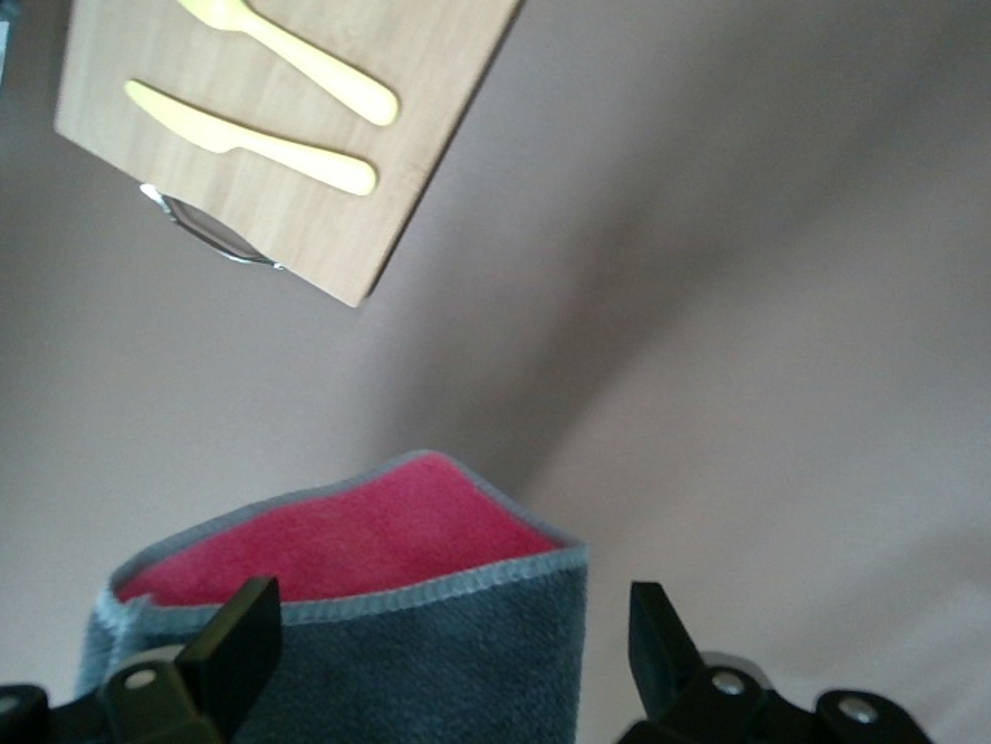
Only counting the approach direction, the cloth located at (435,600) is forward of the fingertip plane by 6 millimeters.
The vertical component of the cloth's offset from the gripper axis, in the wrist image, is 5 millimeters down.
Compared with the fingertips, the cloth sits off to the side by 7 millimeters to the left.
